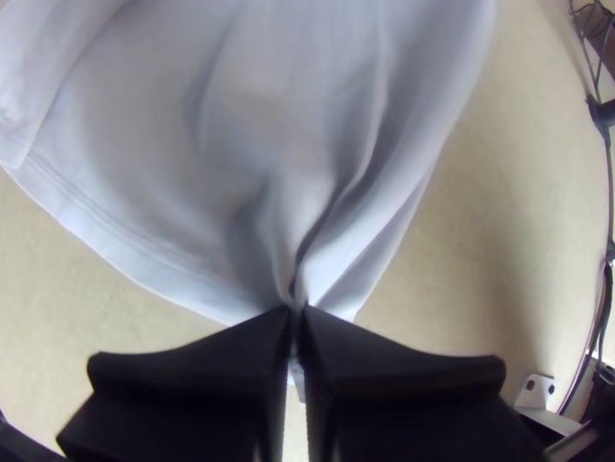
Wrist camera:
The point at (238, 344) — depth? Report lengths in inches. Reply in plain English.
The distance between the lens and the point at (238, 344) is 2.5 inches.
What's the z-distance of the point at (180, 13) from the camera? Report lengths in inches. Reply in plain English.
The distance between the camera and the point at (180, 13) comes out to 4.6 inches.
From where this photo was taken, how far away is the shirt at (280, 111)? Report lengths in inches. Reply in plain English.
The photo places the shirt at (280, 111) at a depth of 4.8 inches.
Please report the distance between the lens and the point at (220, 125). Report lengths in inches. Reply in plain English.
The point at (220, 125) sits 4.5 inches from the camera.
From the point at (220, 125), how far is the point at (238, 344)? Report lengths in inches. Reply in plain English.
The vector from the point at (220, 125) to the point at (238, 344) has a length of 3.6 inches.
